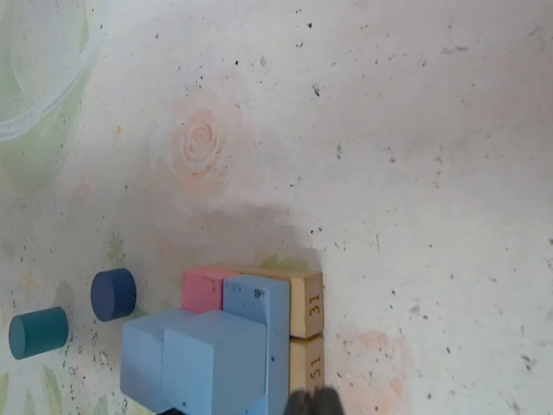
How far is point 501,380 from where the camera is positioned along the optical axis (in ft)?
0.542

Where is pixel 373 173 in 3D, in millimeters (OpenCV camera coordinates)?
(43, -14, 195)

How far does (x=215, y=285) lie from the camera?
0.721ft

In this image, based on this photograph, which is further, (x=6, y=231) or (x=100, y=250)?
(x=6, y=231)

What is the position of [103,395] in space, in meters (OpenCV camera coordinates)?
(-0.119, 0.121, 0.345)

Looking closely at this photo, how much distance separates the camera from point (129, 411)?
0.324 m

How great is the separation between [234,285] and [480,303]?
10.4cm

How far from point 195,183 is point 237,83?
0.062m

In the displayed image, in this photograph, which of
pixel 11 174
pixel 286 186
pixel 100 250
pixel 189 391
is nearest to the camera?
pixel 189 391

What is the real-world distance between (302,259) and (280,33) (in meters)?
0.107

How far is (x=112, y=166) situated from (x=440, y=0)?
24.8cm

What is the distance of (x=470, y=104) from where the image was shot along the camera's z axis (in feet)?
0.544

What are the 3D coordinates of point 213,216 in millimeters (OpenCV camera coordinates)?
(-35, 4, 264)

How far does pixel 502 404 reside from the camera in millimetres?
165

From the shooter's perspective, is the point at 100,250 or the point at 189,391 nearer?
the point at 189,391

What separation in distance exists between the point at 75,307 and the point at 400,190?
285 millimetres

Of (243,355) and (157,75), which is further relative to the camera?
(157,75)

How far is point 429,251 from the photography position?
0.591ft

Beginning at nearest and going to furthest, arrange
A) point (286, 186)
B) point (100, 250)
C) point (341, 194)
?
point (341, 194) < point (286, 186) < point (100, 250)

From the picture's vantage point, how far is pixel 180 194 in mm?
283

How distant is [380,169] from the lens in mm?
192

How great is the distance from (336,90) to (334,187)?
0.042m

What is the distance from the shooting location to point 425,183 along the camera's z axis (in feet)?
0.589
